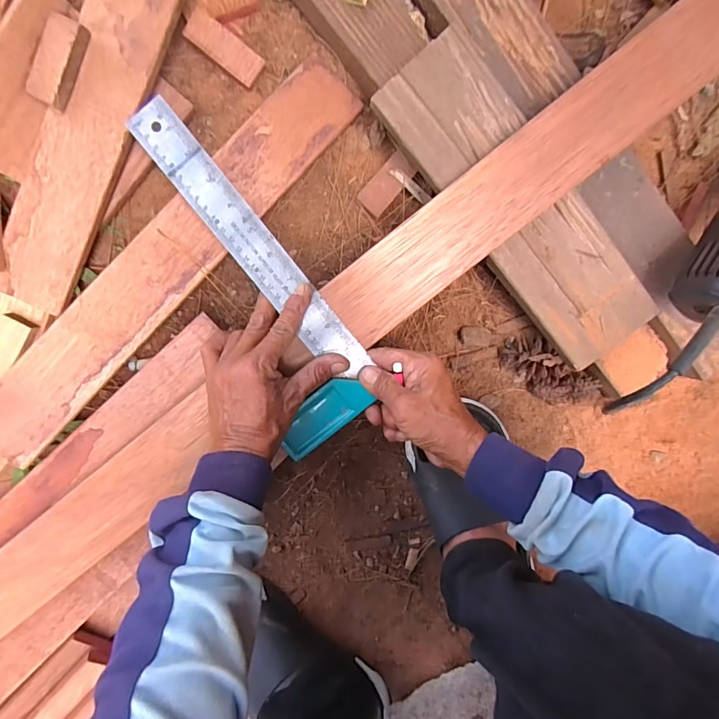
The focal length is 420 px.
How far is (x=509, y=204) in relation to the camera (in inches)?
14.02

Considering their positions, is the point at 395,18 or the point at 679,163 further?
the point at 679,163

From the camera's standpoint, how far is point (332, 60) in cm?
39.5

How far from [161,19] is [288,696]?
1.976 feet

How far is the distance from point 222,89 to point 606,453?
1.779 ft

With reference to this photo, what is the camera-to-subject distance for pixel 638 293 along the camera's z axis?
1.254ft

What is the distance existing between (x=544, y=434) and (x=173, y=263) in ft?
1.377

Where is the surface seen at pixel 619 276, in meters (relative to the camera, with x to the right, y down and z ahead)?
(0.234, -0.075, 0.379)

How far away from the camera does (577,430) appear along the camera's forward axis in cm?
46.0

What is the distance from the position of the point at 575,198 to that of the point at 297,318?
0.263m

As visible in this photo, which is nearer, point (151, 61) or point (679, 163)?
point (151, 61)

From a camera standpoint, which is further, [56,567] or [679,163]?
[679,163]

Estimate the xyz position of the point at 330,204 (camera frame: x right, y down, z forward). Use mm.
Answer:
(-29, -154, 418)

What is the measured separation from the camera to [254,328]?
351 mm

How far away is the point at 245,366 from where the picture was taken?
322 millimetres

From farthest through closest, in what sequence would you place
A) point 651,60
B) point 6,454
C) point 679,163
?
point 679,163 > point 6,454 > point 651,60

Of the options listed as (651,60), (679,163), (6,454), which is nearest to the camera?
(651,60)

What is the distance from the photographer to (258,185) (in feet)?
1.271

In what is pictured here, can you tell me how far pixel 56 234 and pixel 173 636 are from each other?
1.109ft

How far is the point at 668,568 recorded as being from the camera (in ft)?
0.806

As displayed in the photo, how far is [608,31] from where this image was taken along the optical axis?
0.412 m

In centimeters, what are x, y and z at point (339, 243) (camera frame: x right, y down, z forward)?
(-2.0, -11.7, 42.4)

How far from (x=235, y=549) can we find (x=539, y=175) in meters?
0.367
